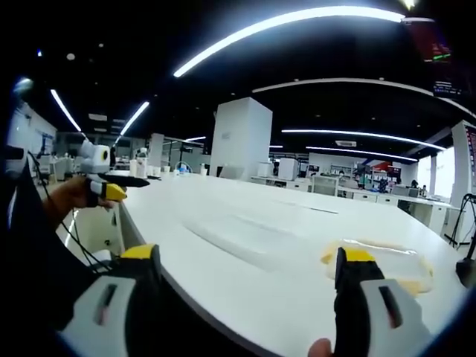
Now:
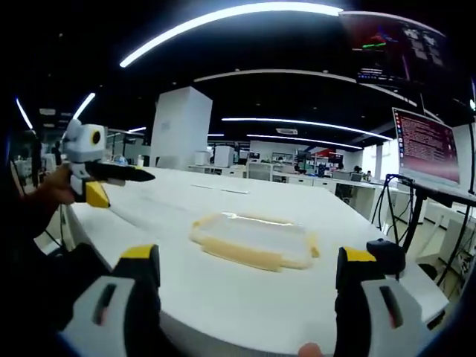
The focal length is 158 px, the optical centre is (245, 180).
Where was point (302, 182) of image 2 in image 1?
[366, 198]
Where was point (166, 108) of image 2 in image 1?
[226, 118]
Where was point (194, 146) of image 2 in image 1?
[255, 157]
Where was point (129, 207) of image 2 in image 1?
[223, 231]
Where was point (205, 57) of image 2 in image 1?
[262, 67]
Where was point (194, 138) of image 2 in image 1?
[255, 149]
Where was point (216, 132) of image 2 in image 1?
[276, 144]
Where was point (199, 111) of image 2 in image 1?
[259, 122]
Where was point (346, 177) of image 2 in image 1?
[404, 192]
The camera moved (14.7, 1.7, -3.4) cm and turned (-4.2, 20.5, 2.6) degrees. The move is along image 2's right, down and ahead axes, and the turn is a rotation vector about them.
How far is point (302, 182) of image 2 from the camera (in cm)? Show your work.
In image 1: (366, 198)
Lens distortion: too large to triangulate
Depth by eye ≈ 246.4 cm
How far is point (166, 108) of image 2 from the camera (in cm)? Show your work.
In image 1: (226, 118)
Lens distortion: too large to triangulate
Depth by eye ≈ 321.5 cm
